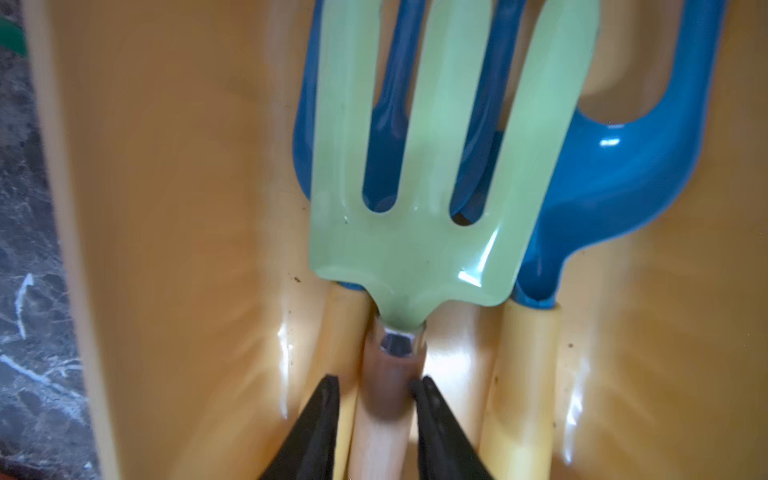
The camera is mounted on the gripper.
> How much should the claw move across and up or down to aim at the pale green hand rake at (415, 257)? Answer in a sentence.
Along its own axes, the gripper should go toward the pale green hand rake at (415, 257) by 1.3 cm to the right and 4.2 cm up.
> Looking down the gripper's axis, how far ahead of the tips is the pale green hand rake at (415, 257)? Answer in a sentence.
The remaining forward travel before the fingers are even with the pale green hand rake at (415, 257) is 1.6 cm.
